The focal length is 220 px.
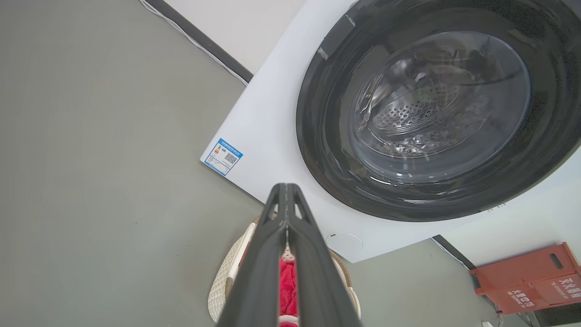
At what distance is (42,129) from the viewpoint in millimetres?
420

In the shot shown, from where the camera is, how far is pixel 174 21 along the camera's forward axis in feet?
2.854

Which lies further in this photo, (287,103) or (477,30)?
(287,103)

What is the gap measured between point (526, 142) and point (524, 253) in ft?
4.770

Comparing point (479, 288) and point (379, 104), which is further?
point (479, 288)

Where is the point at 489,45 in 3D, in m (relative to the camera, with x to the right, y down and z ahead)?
(0.295, -0.192, 0.322)

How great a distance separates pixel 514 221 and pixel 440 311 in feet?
2.147

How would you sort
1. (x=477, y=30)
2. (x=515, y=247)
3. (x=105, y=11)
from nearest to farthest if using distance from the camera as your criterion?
(x=477, y=30)
(x=105, y=11)
(x=515, y=247)

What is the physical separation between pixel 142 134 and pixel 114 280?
1.128 feet

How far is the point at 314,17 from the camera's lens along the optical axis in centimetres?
34.2

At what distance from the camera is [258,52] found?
873 mm

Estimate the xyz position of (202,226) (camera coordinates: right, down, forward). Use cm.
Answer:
(-21.5, 12.8, 53.5)

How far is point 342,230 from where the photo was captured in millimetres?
660

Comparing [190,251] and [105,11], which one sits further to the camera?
[105,11]

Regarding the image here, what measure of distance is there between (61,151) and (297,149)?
48.1cm

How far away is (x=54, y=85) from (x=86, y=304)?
0.480 m

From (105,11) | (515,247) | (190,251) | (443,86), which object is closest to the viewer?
(443,86)

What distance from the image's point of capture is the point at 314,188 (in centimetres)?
57.2

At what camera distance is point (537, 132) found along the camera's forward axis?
1.210 feet

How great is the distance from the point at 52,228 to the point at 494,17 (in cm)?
75.4

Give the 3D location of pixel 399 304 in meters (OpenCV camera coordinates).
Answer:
(0.419, 0.516, 0.862)

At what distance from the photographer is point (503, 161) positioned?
0.422m

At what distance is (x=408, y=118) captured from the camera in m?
0.456
